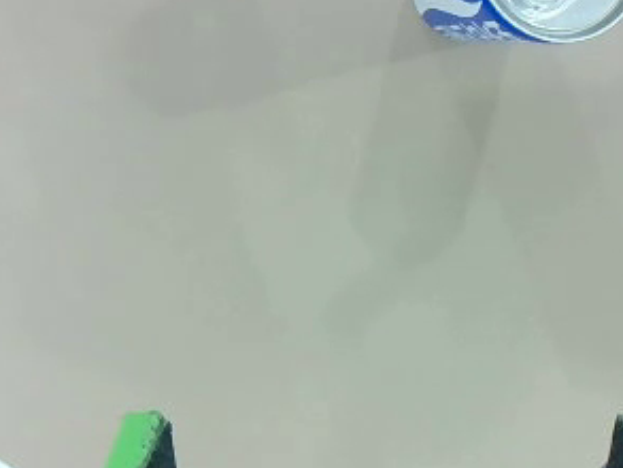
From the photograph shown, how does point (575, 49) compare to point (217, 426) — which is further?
point (217, 426)

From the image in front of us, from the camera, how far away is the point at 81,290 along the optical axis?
0.365 metres

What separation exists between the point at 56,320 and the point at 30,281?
0.023 m

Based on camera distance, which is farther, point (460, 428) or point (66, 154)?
point (460, 428)

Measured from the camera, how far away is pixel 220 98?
34.3 centimetres

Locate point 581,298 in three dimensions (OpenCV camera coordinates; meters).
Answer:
(0.137, 0.033, 0.372)

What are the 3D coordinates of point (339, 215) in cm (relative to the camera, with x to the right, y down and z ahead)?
(1.3, -0.8, 35.8)

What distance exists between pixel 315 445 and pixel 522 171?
0.572ft

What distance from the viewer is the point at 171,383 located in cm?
37.8

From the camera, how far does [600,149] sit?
35.2 cm

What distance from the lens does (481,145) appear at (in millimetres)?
351

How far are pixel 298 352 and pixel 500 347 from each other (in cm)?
10.2

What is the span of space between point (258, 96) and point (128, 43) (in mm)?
65

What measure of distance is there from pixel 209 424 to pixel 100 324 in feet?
0.246

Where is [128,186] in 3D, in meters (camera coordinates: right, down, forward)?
(-0.086, -0.022, 0.352)

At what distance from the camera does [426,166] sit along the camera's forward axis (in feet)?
1.159

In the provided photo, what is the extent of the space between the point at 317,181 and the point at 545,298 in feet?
0.422

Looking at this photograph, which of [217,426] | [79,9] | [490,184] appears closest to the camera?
[79,9]

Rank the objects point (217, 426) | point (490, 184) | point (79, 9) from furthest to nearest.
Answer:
1. point (217, 426)
2. point (490, 184)
3. point (79, 9)

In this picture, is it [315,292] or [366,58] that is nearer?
[366,58]

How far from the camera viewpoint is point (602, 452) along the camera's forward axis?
395 mm

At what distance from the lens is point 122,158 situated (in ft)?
1.145

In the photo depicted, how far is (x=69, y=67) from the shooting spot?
33.8 cm
